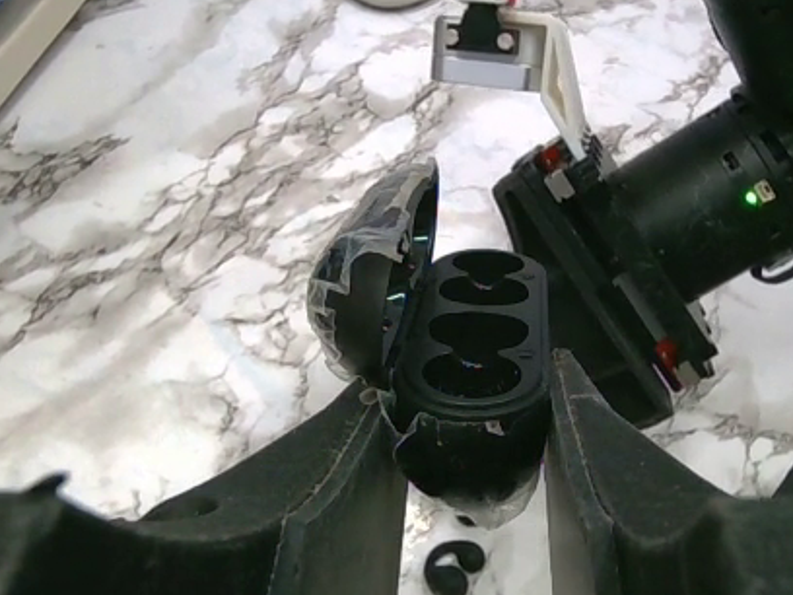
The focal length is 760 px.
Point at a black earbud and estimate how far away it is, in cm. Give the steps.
Position in the image: (448, 578)
Opposite edges: (435, 593), (468, 541)
Span in pixels = √((468 - 435)² + (593 - 541)²) = 62 px
Actual span ≈ 2.6 cm
Distance from the camera = focal length · actual span / span in pixels = 760 · 2.6 / 62 = 31.9 cm
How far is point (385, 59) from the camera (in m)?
0.501
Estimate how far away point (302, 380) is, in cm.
35.6
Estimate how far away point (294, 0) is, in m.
0.519
